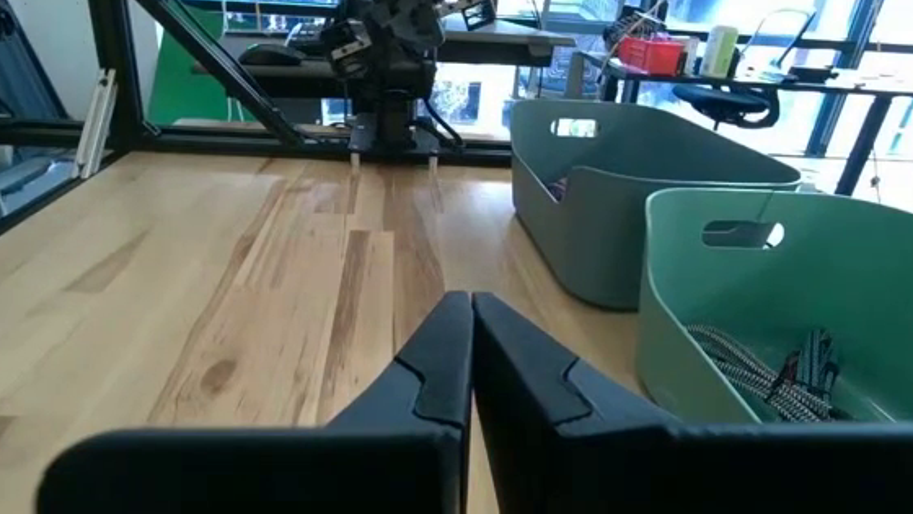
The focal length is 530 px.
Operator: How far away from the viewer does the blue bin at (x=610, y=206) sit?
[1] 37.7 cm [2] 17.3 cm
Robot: 1
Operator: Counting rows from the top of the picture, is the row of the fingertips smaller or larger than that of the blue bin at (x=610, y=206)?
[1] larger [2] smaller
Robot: 1
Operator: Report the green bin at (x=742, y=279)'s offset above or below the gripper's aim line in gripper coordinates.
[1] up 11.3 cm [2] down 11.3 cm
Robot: 2
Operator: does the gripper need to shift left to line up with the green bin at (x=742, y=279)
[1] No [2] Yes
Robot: 1
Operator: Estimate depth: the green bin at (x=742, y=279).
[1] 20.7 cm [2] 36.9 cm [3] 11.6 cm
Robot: 2
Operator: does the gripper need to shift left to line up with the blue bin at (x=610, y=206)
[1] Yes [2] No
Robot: 2
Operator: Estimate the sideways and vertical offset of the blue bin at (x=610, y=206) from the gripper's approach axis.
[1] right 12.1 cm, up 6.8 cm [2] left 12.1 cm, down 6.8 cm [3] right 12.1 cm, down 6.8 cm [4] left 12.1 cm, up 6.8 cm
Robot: 3
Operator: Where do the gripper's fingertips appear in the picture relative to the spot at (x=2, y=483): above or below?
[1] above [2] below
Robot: 1
